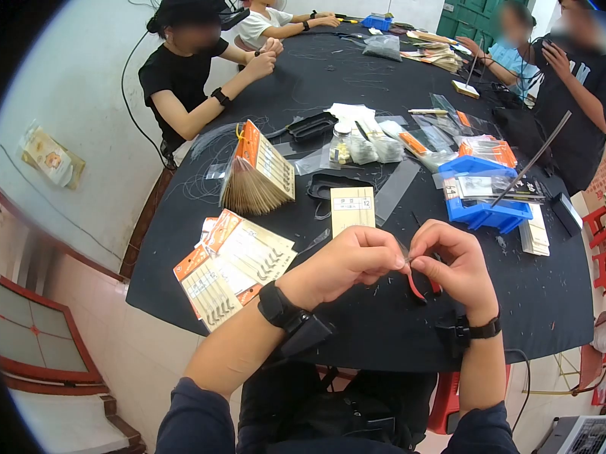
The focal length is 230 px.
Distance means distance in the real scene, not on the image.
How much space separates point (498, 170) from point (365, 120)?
1.034 feet

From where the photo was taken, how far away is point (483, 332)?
0.661ft

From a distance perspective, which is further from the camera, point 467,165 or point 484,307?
point 467,165

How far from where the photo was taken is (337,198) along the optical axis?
369 mm

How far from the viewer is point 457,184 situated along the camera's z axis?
354mm

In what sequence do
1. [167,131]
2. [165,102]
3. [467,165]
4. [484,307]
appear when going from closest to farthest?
1. [484,307]
2. [467,165]
3. [165,102]
4. [167,131]

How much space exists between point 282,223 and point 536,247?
0.517 meters

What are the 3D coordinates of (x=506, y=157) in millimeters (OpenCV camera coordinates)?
(531, -200, 424)

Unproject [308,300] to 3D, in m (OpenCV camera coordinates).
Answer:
(0.006, 0.081, 0.251)

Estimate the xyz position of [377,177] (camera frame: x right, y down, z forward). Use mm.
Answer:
(138, -95, 419)

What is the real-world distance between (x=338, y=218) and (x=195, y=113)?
0.466m

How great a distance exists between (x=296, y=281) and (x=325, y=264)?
0.038m

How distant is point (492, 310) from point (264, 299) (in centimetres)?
27.6

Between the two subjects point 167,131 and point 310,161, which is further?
point 167,131

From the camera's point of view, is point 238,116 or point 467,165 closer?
point 467,165

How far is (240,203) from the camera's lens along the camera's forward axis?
0.374 m

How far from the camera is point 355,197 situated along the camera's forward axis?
1.203ft

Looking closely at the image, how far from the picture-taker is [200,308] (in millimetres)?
324

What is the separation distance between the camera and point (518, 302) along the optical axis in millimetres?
278

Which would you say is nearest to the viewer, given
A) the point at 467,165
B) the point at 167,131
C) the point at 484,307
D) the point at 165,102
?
the point at 484,307

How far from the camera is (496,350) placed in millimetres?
195

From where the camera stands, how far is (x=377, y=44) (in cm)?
70.5

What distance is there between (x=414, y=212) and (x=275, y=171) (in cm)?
24.7
